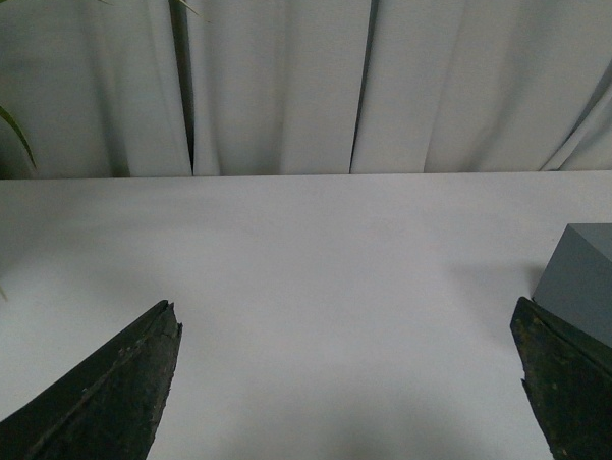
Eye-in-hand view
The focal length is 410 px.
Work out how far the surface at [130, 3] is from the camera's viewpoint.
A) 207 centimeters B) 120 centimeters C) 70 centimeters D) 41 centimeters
D) 41 centimeters
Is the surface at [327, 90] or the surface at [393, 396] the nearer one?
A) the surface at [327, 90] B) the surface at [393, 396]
B) the surface at [393, 396]
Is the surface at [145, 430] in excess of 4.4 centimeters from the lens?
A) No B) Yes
B) Yes
